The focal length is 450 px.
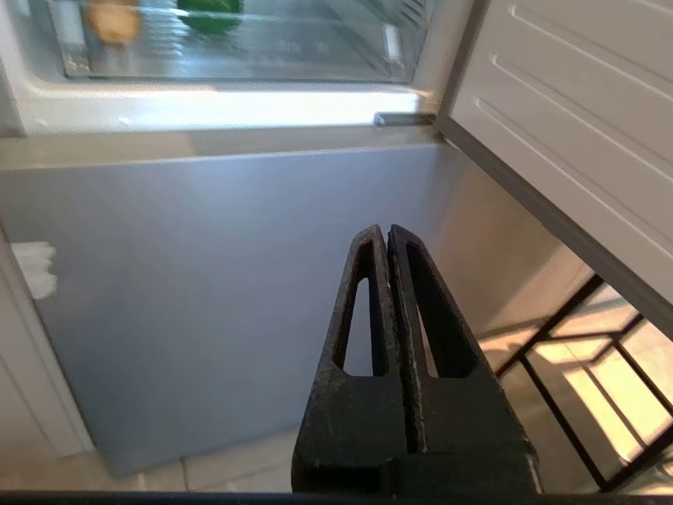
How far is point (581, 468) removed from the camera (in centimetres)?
115.1

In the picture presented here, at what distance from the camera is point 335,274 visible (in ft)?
2.610

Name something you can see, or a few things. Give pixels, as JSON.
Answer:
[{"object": "silver-blue bottom door", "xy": [212, 280]}, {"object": "green bell pepper", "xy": [209, 5]}, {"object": "tan potato", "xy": [111, 19]}]

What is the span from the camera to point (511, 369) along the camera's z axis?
132.6 centimetres

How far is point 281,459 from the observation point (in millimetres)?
1058
